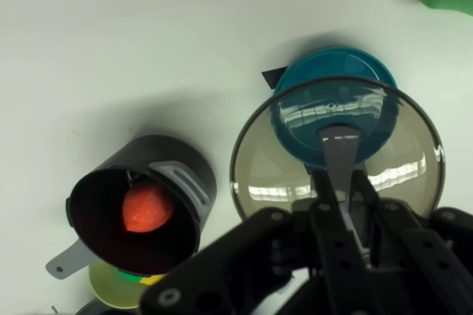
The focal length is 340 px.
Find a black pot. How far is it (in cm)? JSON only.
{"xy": [158, 158], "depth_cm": 28.4}
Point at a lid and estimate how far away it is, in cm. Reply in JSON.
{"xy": [402, 162], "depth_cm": 17.4}
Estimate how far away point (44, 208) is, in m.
0.394
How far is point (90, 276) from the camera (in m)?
0.340
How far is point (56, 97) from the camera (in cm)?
33.3
